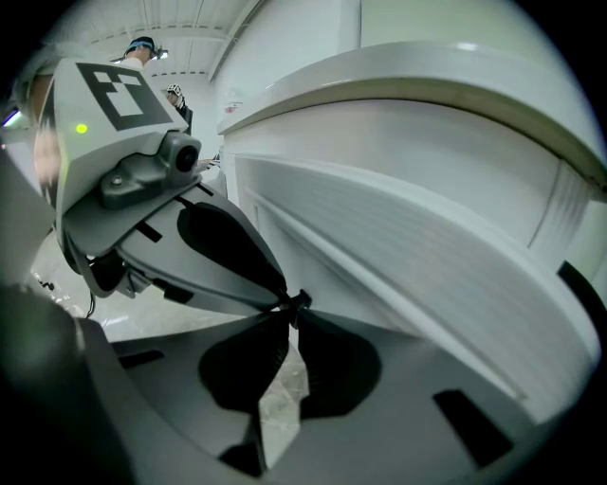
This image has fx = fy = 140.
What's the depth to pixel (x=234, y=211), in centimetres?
13.5 cm

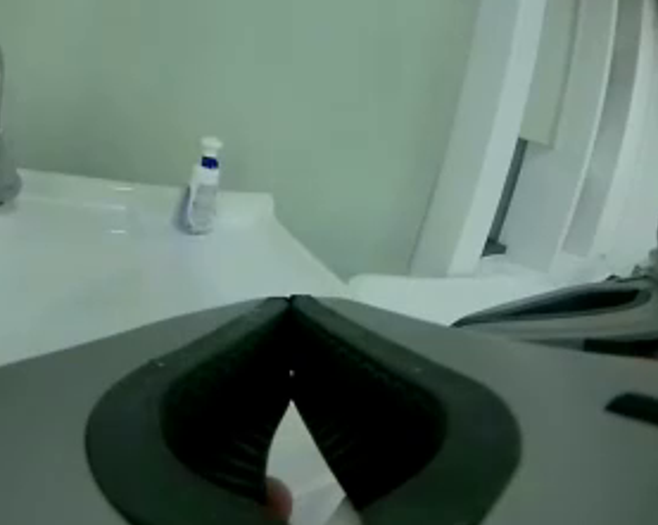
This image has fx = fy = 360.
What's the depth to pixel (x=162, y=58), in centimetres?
58.2 cm

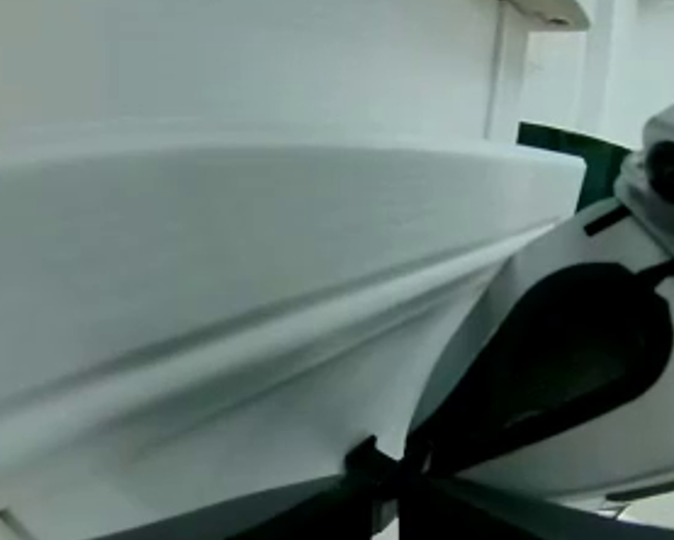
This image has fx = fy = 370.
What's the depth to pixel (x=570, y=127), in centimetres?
159.0 cm

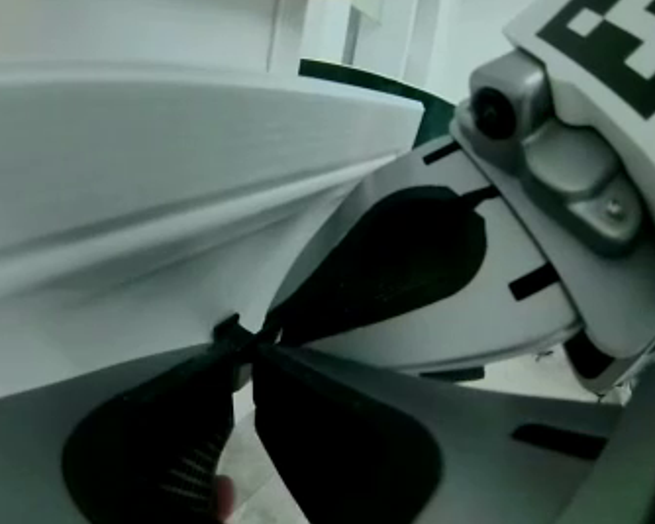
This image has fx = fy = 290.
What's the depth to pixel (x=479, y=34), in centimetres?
279.8 cm

